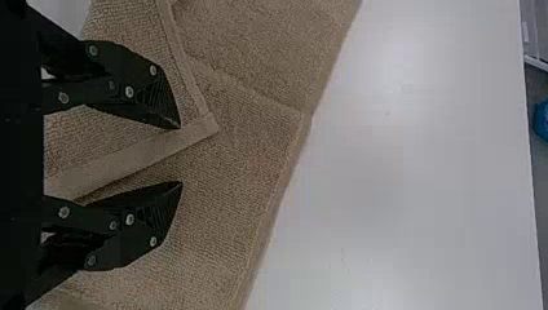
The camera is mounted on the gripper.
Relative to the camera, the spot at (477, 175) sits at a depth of 29.0 cm.
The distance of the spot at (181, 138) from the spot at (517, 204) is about 34.4 cm.
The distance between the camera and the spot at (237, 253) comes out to 20.8 cm.
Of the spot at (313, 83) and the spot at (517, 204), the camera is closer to the spot at (313, 83).
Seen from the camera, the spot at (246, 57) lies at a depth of 24.2 cm.
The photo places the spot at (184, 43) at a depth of 23.1 cm.
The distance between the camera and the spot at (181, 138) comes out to 21.2 cm.
